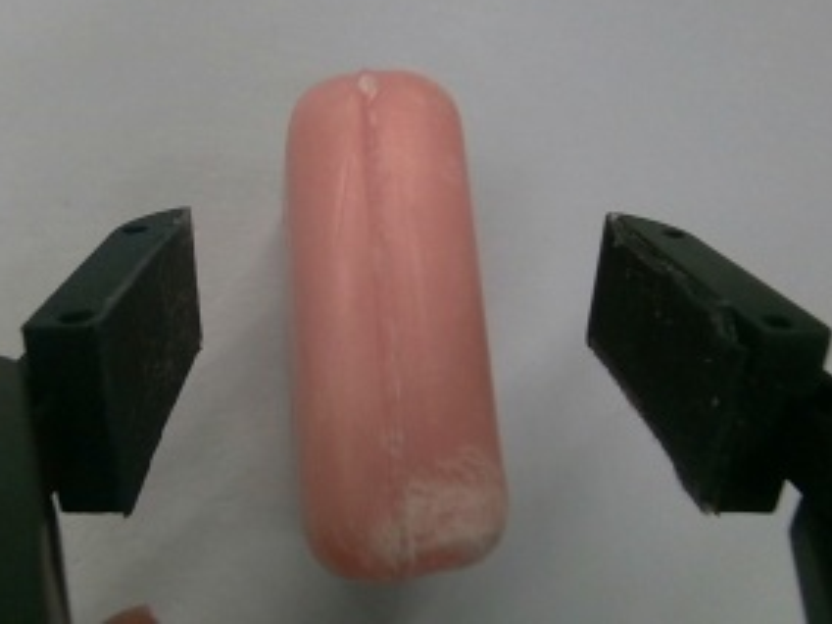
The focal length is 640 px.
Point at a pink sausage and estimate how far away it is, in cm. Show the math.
Location: (395, 425)
Endpoints: (360, 73), (412, 574)
Size in pixels = √((412 - 360)² + (574 - 73)²) = 504 px
Physical size ≈ 7.6 cm
Distance from the camera = focal length × physical size / size in pixels = 640 × 7.6 / 504 = 9.7 cm
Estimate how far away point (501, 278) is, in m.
0.152
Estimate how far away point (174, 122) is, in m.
0.155
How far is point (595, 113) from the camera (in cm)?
16.6
